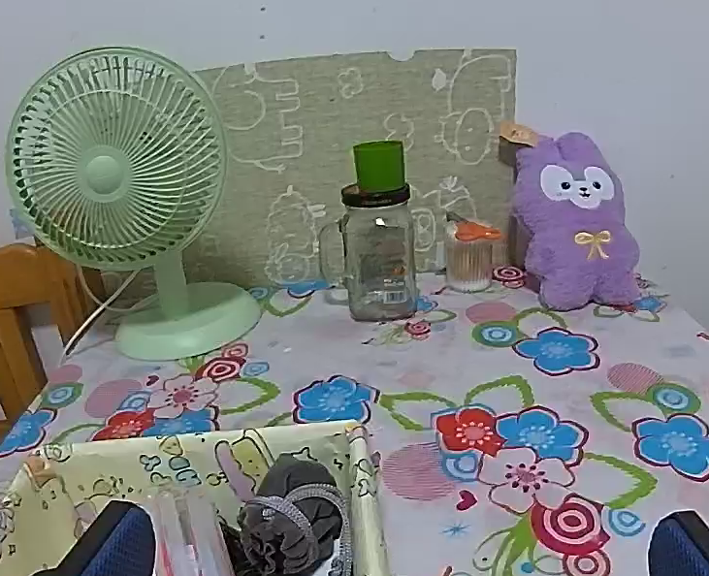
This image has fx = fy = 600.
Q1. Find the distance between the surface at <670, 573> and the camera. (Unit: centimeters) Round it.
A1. roughly 9 cm

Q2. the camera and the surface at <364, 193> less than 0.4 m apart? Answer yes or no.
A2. no

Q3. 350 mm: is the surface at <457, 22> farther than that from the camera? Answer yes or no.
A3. yes

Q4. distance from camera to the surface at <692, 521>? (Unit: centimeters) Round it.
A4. roughly 9 cm

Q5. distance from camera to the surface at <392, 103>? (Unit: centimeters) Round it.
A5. roughly 70 cm

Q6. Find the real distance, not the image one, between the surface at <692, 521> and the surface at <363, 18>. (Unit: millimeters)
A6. roughly 673 mm

